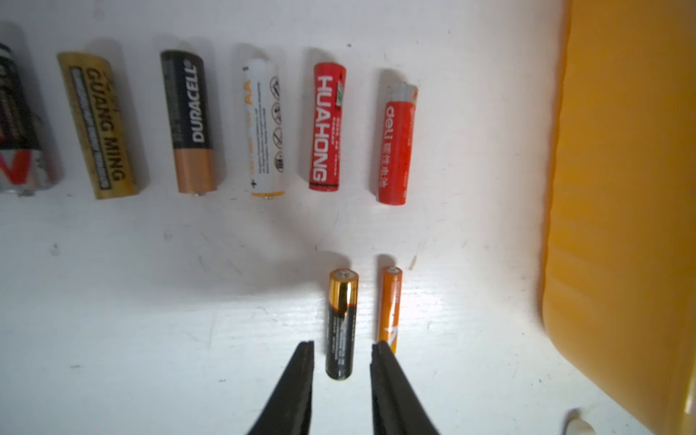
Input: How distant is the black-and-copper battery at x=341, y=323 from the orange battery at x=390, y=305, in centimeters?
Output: Around 2.5 centimeters
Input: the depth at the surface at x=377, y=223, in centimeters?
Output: Around 12.0 centimeters
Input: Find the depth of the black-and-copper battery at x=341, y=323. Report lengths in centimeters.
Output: Around 11.3 centimeters
